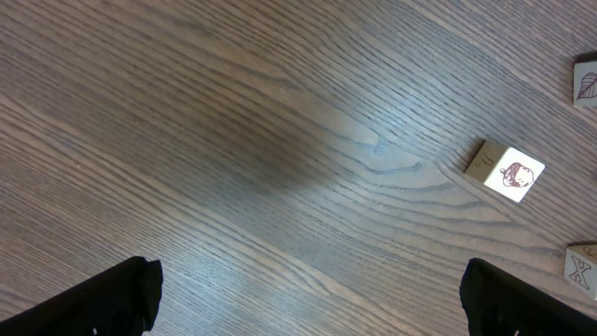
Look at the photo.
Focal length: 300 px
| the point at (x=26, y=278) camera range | 27 centimetres |
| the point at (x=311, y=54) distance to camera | 22 centimetres |
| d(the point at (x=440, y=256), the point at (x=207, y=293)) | 21 centimetres |
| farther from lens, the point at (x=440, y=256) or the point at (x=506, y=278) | The point at (x=440, y=256) |
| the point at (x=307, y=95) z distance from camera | 23 centimetres |
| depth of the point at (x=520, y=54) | 22 centimetres |
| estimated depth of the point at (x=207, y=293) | 27 centimetres |
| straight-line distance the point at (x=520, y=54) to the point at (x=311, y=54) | 15 centimetres |
